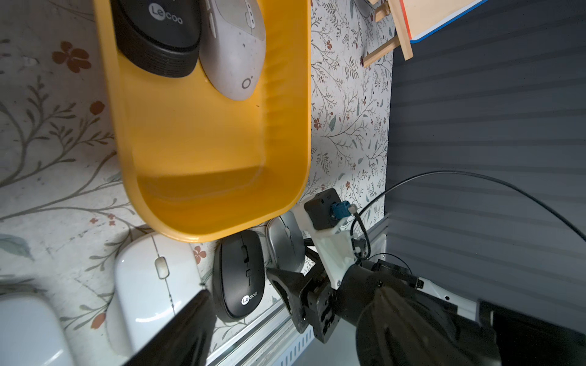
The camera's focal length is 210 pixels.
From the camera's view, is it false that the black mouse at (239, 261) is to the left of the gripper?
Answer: no
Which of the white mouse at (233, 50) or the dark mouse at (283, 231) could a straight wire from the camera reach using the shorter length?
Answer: the white mouse
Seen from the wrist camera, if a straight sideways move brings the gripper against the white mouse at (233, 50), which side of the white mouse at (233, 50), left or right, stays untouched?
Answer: left
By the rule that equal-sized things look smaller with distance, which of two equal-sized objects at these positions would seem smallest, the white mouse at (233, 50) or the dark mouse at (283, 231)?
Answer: the dark mouse
